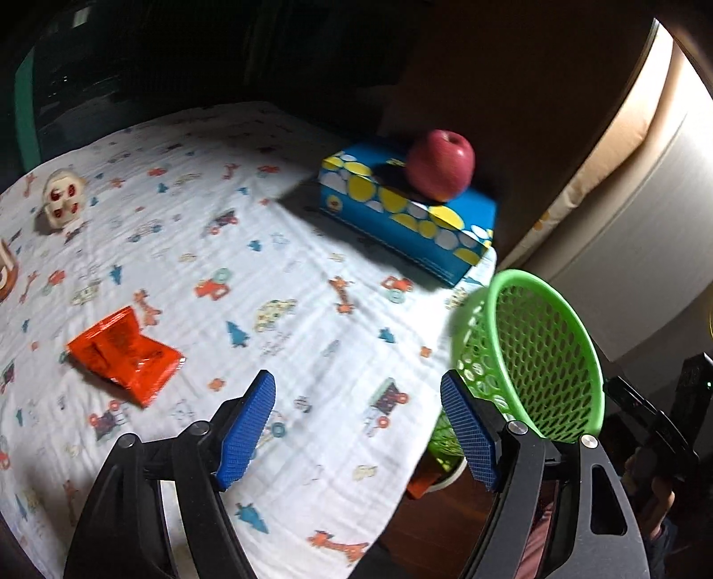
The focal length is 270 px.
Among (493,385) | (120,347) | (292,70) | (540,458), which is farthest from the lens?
(292,70)

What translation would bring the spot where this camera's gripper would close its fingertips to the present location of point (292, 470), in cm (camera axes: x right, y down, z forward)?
(-5.0, 9.8, 5.4)

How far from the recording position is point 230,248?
0.291 metres

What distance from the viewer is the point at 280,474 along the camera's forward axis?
180mm

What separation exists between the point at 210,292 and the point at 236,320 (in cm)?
4.5

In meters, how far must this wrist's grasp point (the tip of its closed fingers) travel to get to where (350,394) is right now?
0.115

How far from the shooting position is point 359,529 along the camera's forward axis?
0.543ft

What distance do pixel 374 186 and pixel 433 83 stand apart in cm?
22.5

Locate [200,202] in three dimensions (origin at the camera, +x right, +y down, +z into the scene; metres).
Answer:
(-0.216, -0.139, 0.319)

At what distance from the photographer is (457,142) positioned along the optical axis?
26.1 cm

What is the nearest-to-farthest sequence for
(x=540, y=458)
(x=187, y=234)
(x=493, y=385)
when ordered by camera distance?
(x=540, y=458) → (x=493, y=385) → (x=187, y=234)

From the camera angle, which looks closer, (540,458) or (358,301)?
(540,458)

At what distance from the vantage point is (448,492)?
0.722m

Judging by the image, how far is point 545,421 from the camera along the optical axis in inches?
13.44

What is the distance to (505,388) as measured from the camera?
22.1 cm

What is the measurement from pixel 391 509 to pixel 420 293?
9.42 inches

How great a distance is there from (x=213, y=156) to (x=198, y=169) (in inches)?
1.97

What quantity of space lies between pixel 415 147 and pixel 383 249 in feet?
0.458

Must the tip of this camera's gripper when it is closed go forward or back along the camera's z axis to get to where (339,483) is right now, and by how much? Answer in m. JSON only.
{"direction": "forward", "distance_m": 0.056}

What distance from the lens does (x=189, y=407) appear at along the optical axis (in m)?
0.189

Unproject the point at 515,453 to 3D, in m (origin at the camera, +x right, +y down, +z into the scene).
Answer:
(0.048, 0.045, 0.063)

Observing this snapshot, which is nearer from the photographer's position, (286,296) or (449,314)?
(286,296)

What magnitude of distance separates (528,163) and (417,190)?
0.656 ft

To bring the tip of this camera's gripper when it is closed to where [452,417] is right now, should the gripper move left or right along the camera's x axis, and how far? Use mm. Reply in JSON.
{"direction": "right", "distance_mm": 40}

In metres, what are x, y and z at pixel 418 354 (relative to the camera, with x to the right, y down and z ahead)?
(0.064, 0.053, 0.275)

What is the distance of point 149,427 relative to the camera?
16.5cm

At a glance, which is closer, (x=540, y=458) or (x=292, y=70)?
(x=540, y=458)
